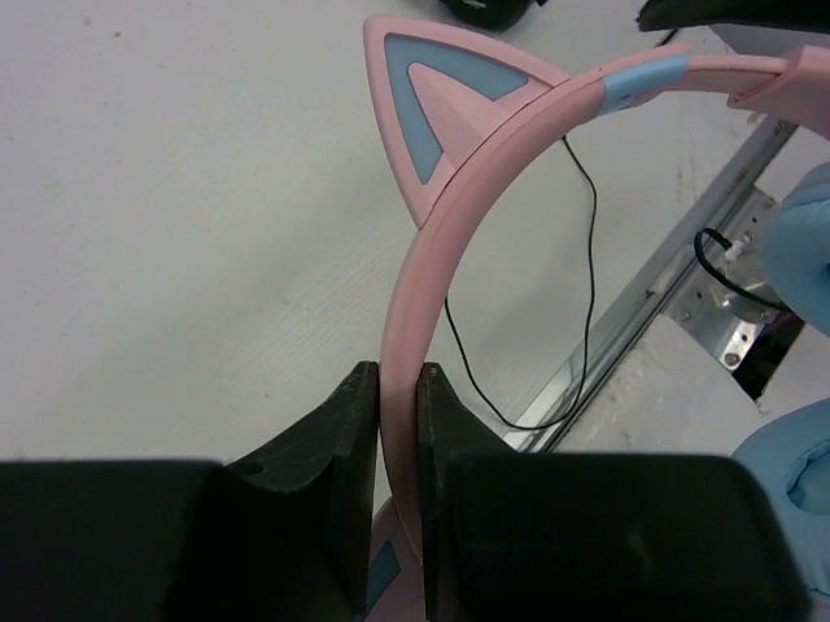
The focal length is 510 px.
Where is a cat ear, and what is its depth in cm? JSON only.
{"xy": [445, 83], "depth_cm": 12.8}
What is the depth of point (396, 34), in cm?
12.5
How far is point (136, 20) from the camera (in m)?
0.449
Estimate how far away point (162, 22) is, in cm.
45.4
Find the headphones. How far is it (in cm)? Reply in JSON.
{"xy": [468, 106], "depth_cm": 12.8}
